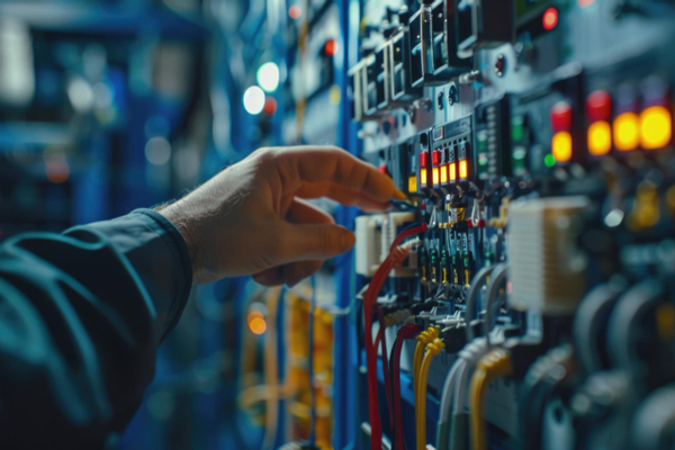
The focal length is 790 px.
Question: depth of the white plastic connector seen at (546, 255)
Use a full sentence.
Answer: The white plastic connector seen at (546, 255) has a depth from the camera of 50.8 cm.

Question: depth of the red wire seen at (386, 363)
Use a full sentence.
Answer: The red wire seen at (386, 363) has a depth from the camera of 70.9 cm.

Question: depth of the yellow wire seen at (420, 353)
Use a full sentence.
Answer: The yellow wire seen at (420, 353) has a depth from the camera of 65.2 cm.

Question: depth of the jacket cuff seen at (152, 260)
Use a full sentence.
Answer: The jacket cuff seen at (152, 260) has a depth from the camera of 65.3 cm.

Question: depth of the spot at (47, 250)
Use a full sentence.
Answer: The spot at (47, 250) has a depth from the camera of 59.6 cm.

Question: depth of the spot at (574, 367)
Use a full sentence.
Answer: The spot at (574, 367) has a depth from the camera of 51.4 cm.

